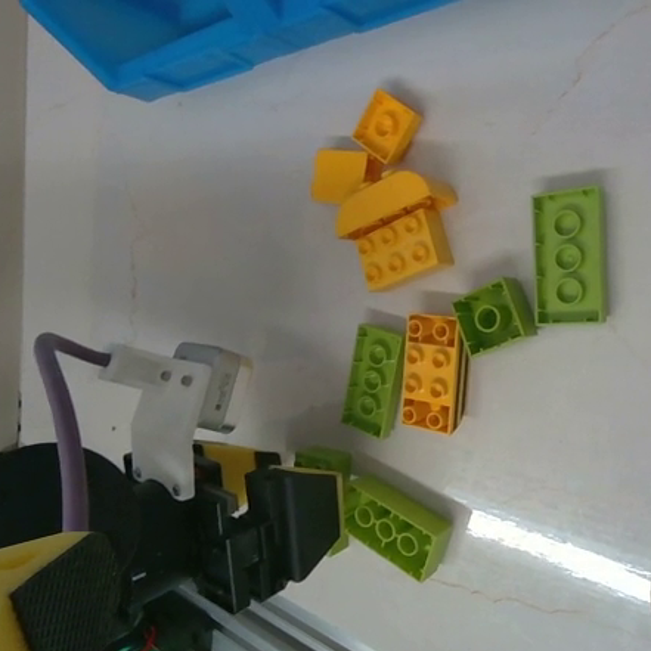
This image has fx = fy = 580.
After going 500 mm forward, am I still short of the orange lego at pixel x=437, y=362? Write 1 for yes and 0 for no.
0
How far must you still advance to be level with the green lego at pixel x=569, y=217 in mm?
208 mm
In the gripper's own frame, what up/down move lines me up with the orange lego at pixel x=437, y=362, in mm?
71 mm down
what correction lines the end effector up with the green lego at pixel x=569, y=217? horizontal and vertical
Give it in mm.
90 mm right / 6 mm up
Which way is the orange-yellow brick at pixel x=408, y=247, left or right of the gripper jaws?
right
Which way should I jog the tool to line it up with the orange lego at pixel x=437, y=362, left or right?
right
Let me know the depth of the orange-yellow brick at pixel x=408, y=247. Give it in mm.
315 mm
